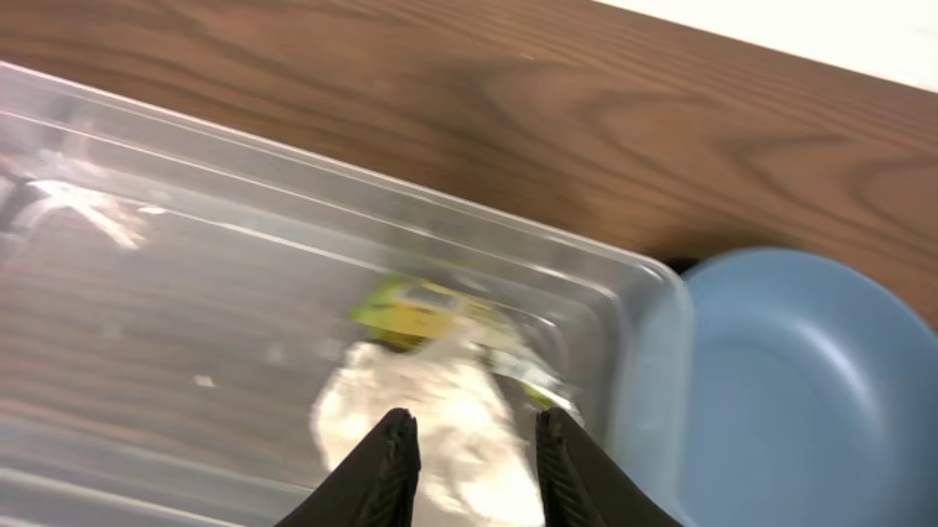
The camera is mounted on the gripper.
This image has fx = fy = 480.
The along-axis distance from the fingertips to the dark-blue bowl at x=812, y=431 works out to 0.13 m.
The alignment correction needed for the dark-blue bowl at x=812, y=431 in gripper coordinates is 0.20 m right and 0.14 m down.
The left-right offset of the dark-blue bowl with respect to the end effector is 0.20 m right.
